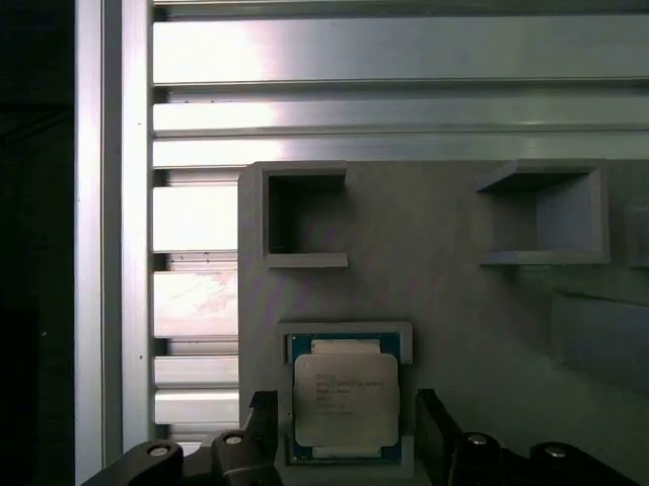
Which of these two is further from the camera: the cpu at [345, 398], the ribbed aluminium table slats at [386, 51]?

ribbed aluminium table slats

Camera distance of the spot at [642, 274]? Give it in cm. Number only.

18.1

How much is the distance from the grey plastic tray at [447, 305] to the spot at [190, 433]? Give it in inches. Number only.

5.3

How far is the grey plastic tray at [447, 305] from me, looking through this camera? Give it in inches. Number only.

7.1

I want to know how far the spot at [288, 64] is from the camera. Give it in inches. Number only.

7.5

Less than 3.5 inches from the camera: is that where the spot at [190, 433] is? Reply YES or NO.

NO

